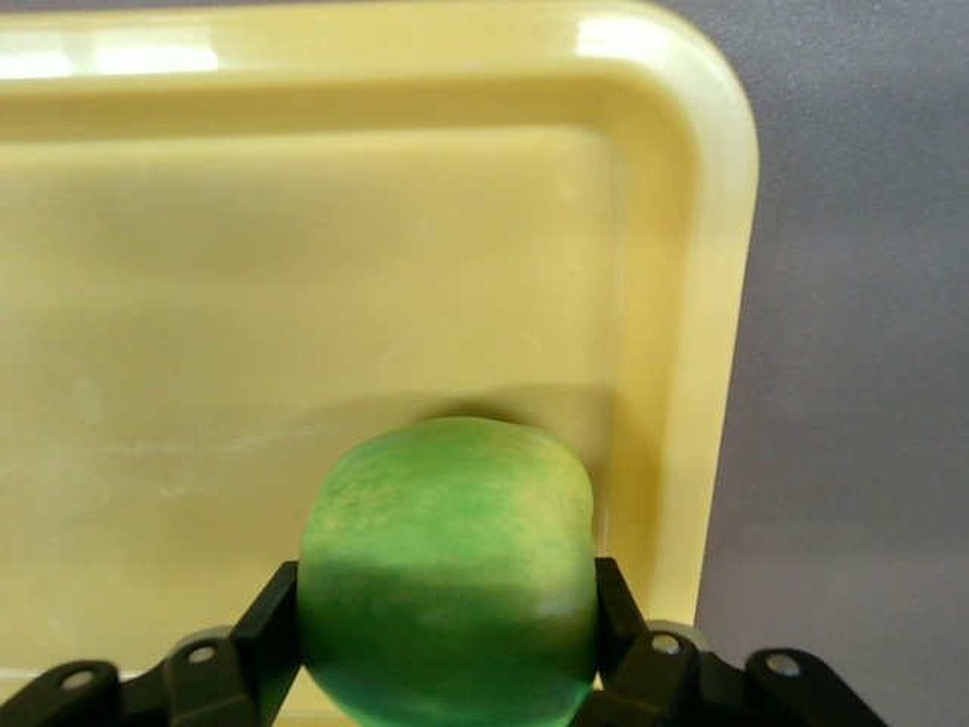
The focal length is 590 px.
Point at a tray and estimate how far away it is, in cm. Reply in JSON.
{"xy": [300, 230], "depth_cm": 15.6}
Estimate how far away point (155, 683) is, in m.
0.104
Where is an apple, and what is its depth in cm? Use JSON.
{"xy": [445, 583], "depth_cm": 11.7}
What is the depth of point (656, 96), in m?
0.117
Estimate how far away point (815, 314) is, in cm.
16.7
